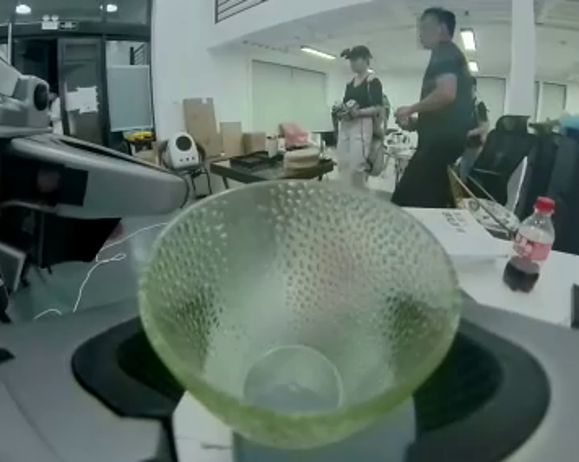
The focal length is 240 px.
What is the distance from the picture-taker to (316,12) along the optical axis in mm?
2527

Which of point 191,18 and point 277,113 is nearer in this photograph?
point 191,18

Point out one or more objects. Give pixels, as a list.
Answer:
- cup [300,303]

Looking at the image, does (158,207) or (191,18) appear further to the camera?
(191,18)

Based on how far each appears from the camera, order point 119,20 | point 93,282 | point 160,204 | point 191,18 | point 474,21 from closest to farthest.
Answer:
point 160,204 → point 93,282 → point 474,21 → point 119,20 → point 191,18

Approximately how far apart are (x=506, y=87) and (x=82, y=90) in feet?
31.107

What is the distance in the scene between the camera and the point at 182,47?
13.011 feet

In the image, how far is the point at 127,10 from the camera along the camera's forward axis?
3112 millimetres

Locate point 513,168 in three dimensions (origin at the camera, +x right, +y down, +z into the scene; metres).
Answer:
(1.614, -0.373, 1.358)

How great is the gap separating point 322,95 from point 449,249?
27.459 ft

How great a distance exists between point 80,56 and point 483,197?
20.442ft

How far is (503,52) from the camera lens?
2.910 m

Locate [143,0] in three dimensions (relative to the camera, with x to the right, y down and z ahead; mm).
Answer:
(-3075, -4465, 3200)

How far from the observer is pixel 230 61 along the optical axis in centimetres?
480.9

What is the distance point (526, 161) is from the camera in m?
1.386

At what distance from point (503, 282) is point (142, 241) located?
230.5 cm

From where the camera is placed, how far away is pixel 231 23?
368.5 centimetres

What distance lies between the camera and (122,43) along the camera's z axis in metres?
3.461
